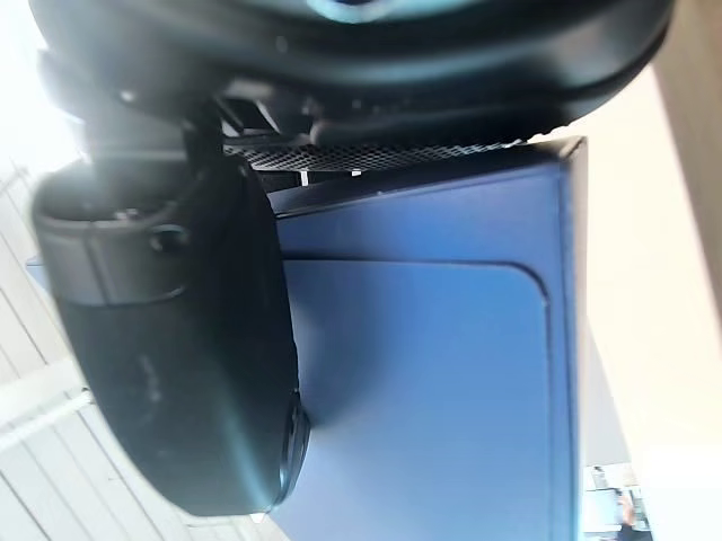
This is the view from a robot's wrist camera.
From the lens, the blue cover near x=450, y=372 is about 73 mm away.
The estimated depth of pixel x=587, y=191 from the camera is 66 mm.
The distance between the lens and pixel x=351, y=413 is 86 mm.
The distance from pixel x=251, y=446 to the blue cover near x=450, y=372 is 43 mm.
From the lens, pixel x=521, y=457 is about 76 mm away.
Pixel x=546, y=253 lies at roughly 57 mm from the camera.
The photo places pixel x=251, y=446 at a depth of 68 mm.
